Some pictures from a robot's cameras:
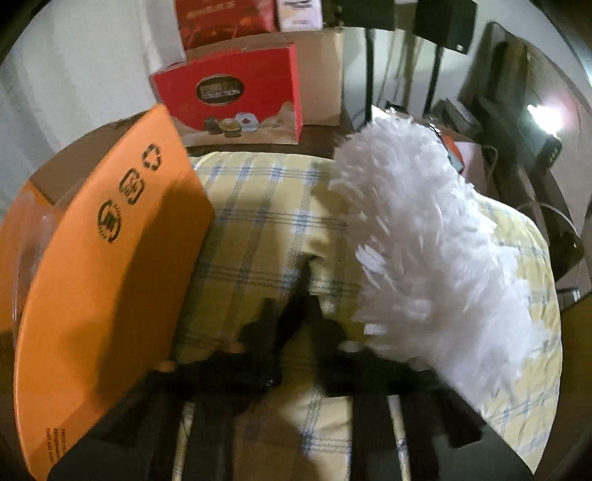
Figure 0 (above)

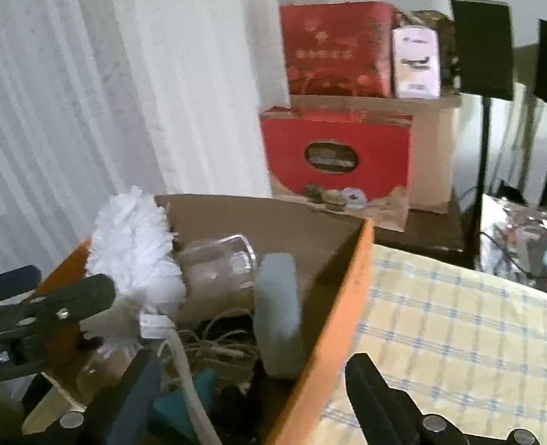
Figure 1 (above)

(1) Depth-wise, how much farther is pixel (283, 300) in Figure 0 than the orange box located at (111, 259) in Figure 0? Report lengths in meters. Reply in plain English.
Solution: Relative to the orange box located at (111, 259) in Figure 0, pixel (283, 300) in Figure 0 is further back by 0.059 meters.
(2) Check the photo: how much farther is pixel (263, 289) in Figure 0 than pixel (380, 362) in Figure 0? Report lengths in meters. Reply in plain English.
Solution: Along the depth axis, pixel (263, 289) in Figure 0 lies beyond pixel (380, 362) in Figure 0 by 0.059 meters.
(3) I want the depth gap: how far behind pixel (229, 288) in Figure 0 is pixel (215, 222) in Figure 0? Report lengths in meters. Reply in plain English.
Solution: The range offset of pixel (215, 222) in Figure 0 beyond pixel (229, 288) in Figure 0 is 0.025 meters.
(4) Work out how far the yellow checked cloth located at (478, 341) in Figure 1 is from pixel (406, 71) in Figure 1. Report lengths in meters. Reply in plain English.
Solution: The yellow checked cloth located at (478, 341) in Figure 1 and pixel (406, 71) in Figure 1 sit about 0.590 meters from each other.
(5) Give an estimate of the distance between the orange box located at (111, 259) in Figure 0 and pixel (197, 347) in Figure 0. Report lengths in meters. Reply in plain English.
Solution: The actual distance between the orange box located at (111, 259) in Figure 0 and pixel (197, 347) in Figure 0 is close to 0.070 meters.
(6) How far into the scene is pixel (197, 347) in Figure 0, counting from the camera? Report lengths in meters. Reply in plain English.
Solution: The depth of pixel (197, 347) in Figure 0 is 0.111 meters.
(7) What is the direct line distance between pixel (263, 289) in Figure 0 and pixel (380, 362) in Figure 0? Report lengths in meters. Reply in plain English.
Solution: Measured point to point, pixel (263, 289) in Figure 0 and pixel (380, 362) in Figure 0 are 0.078 meters apart.
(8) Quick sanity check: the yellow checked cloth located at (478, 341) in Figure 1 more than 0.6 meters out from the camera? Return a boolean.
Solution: False
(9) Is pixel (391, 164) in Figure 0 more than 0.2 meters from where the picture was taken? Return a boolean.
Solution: False
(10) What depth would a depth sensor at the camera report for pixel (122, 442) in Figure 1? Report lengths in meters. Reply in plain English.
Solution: The distance between the camera and pixel (122, 442) in Figure 1 comes out to 0.063 meters.
